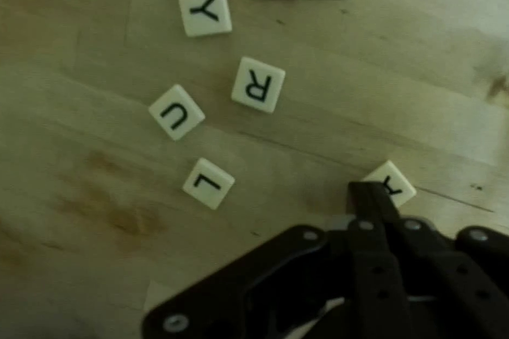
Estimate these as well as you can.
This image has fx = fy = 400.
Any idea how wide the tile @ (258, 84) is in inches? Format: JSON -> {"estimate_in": 0.7}
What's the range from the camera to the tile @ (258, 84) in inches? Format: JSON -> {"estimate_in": 6.4}
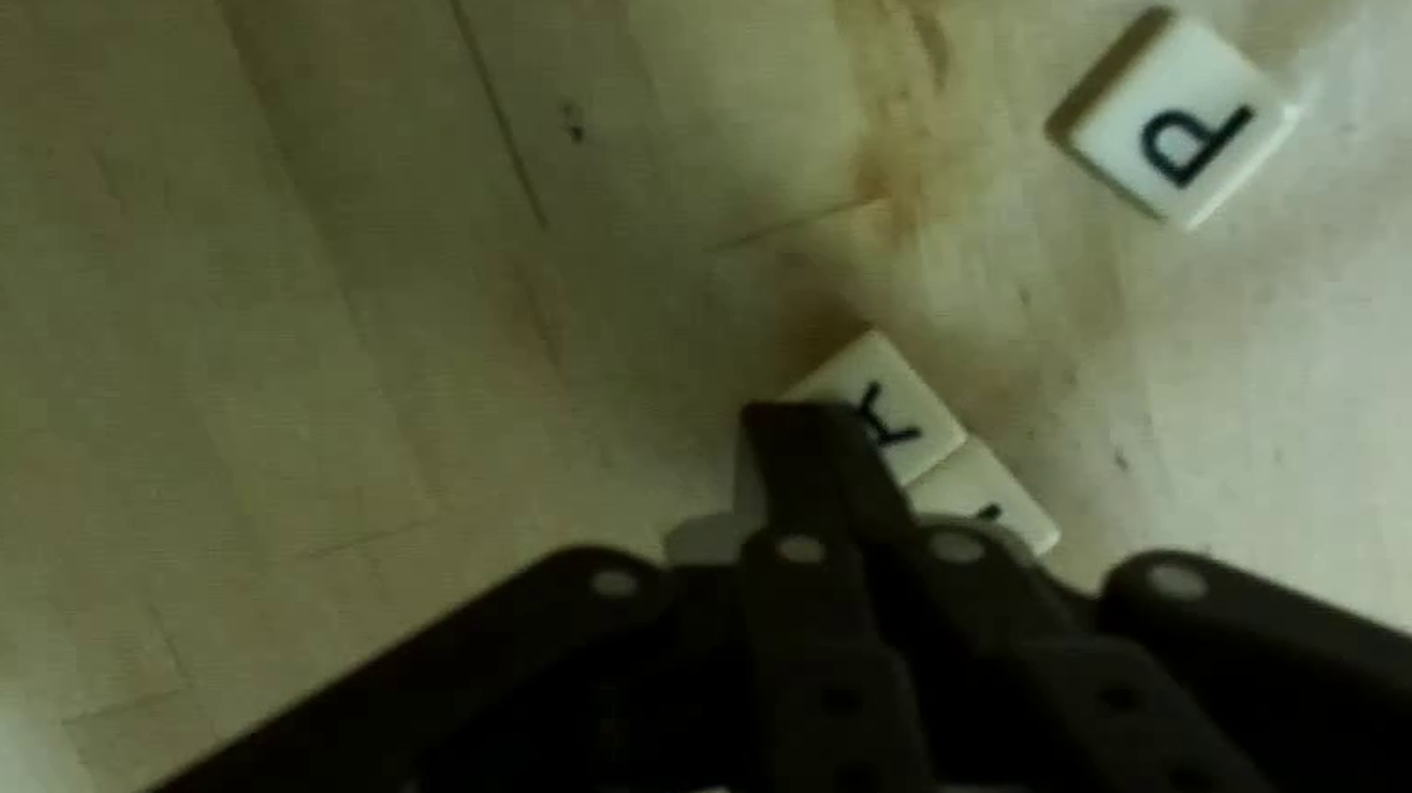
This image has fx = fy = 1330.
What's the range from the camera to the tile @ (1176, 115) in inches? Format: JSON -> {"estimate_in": 6.0}
